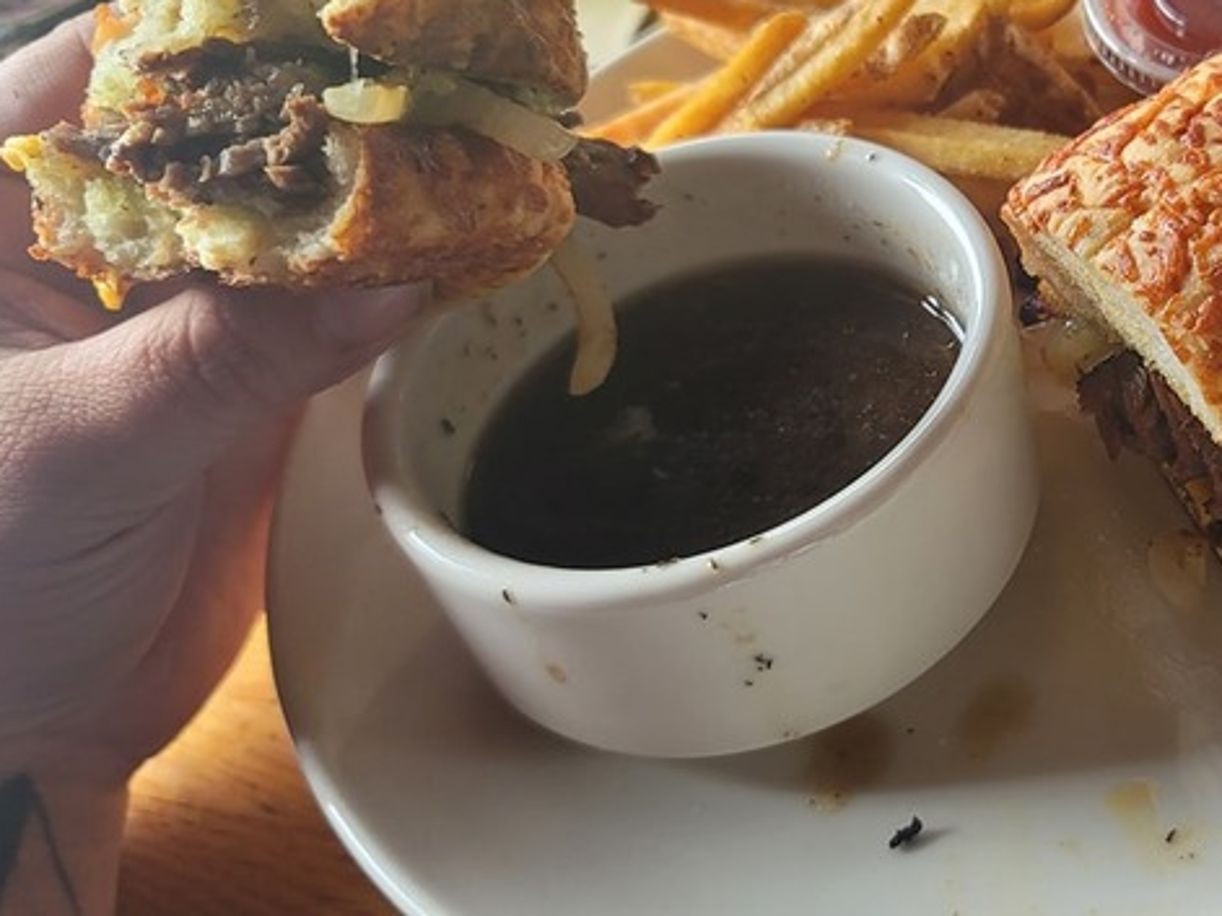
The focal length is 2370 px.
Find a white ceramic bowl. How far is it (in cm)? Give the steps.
Pixel: (769, 585)
Opposite edges: (473, 652), (1007, 284)
Size in the image = √((1007 - 473)² + (652 - 284)²) = 649 px
Real size ≈ 10.3 cm
Depth = focal length · real size / size in the image = 2370 · 10.3 / 649 = 37.6 cm
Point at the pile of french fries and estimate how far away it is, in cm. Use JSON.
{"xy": [878, 48], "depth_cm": 45.0}
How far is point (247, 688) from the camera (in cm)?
44.1
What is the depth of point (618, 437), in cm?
42.0
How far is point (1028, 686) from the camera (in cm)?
39.0
